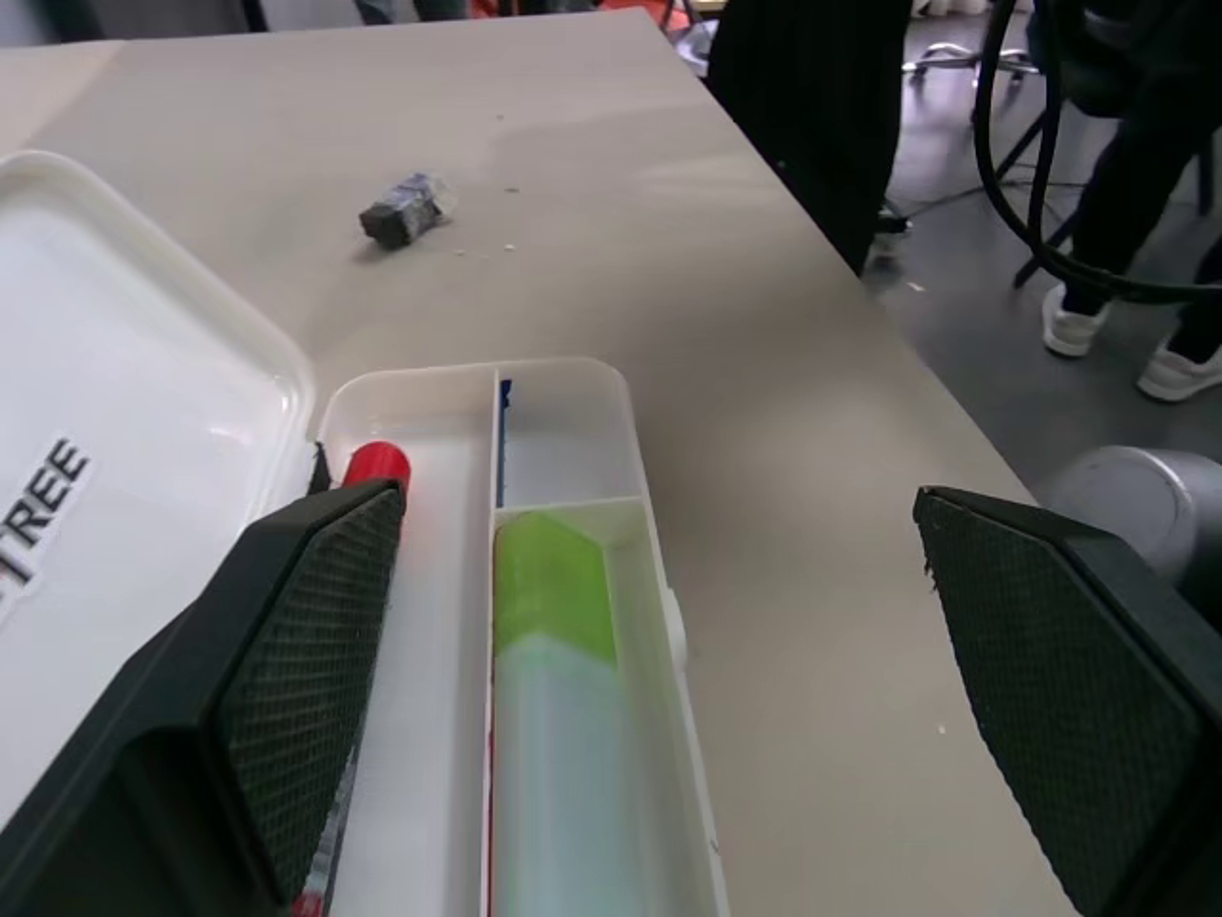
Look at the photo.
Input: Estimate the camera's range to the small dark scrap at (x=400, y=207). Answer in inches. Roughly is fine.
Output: Close to 12 inches.
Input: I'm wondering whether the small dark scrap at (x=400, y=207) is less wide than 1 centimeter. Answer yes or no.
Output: no
